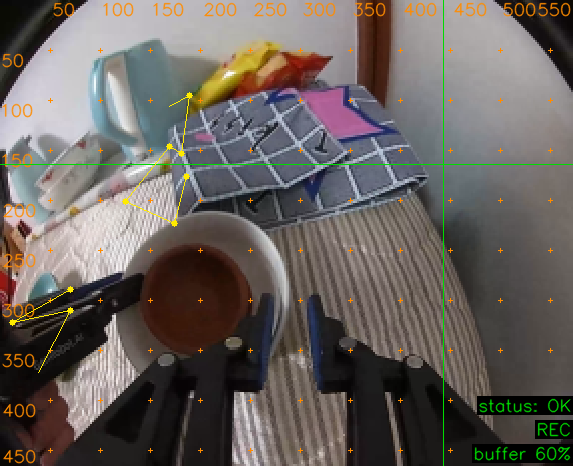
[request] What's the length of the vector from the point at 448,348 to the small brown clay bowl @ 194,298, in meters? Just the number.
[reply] 0.197
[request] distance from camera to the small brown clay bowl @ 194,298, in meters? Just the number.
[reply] 0.124
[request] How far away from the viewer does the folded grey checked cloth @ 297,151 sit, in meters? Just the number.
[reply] 0.214
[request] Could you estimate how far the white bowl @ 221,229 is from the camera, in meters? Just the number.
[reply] 0.143
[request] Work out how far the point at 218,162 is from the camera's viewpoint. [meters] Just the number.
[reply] 0.195
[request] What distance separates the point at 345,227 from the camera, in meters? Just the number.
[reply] 0.202
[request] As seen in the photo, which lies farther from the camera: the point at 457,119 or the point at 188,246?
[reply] point at 457,119
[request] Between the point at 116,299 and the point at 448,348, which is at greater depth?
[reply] point at 448,348
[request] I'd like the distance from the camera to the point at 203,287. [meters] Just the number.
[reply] 0.128
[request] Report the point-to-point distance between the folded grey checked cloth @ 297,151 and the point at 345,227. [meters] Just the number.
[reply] 0.092
